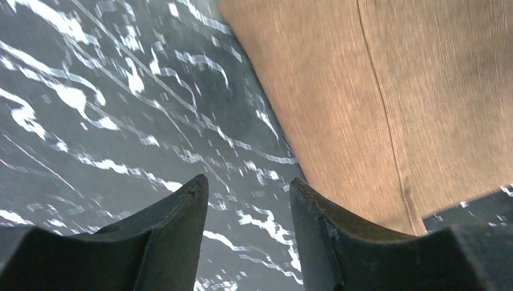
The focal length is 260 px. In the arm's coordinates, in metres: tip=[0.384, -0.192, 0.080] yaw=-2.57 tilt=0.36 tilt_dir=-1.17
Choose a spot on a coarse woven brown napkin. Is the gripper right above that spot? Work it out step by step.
Coarse woven brown napkin: pixel (385, 72)
Where the gripper would land: (243, 129)
Gap right in the picture ≈ 0.098 m
Gap up in the picture ≈ 0.047 m
Picture right, in the arm's axes = (cos(yaw), sin(yaw)) = (cos(-2.57), sin(-2.57)) = (-0.841, -0.541)
Picture up, in the arm's axes = (-sin(yaw), cos(yaw)) = (0.541, -0.841)
Move = gap right × picture right + gap up × picture up = 0.098 × (-0.841, -0.541) + 0.047 × (0.541, -0.841) = (-0.057, -0.093) m
Goal = tip + move = (0.384, -0.192) + (-0.057, -0.093) = (0.327, -0.285) m
Distance to move = √((-0.057)² + (-0.093)²) = 0.109 m
Lined up (within 0.02 m)? 0.109 ≥ 0.02, so no
